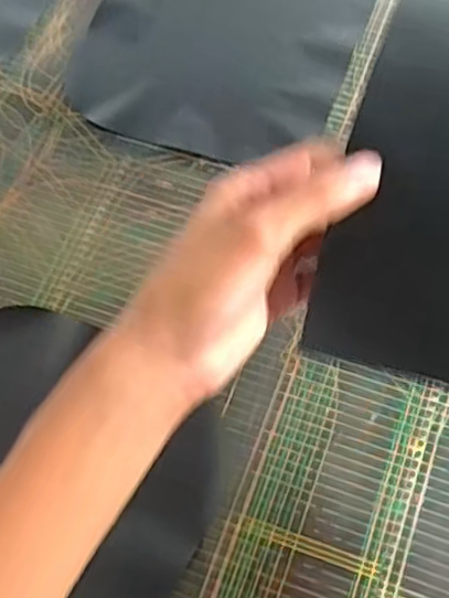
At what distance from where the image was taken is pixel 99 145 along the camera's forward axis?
32.74 inches

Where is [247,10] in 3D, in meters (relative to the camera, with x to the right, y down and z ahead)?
(0.031, -0.379, 0.935)

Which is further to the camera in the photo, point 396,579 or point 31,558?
point 396,579

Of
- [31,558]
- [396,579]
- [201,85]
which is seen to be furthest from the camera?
[201,85]

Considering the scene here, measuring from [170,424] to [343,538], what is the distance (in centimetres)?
36.4

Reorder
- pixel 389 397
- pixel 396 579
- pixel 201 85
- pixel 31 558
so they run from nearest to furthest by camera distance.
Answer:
pixel 31 558, pixel 396 579, pixel 389 397, pixel 201 85

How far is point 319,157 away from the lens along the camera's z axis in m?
0.327

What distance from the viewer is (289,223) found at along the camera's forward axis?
294mm

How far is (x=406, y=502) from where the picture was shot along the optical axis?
63.1 centimetres

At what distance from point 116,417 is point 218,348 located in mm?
53

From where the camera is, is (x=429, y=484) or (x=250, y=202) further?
(x=429, y=484)

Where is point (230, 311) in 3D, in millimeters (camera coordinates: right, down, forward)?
(3, 5, 304)

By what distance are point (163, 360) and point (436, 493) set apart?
421mm

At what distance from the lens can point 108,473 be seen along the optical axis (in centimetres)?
31.5

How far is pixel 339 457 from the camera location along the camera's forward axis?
0.657m

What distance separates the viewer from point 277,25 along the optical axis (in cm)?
93.0

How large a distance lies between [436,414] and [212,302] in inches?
16.93

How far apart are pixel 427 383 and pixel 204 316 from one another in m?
0.430

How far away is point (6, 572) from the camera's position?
30.5 cm

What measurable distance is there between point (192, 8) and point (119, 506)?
762 mm

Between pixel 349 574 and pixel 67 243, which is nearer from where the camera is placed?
pixel 349 574

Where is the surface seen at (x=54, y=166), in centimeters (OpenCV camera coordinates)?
(-19.2, -15.1, 82.7)

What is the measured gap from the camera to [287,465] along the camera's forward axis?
658mm
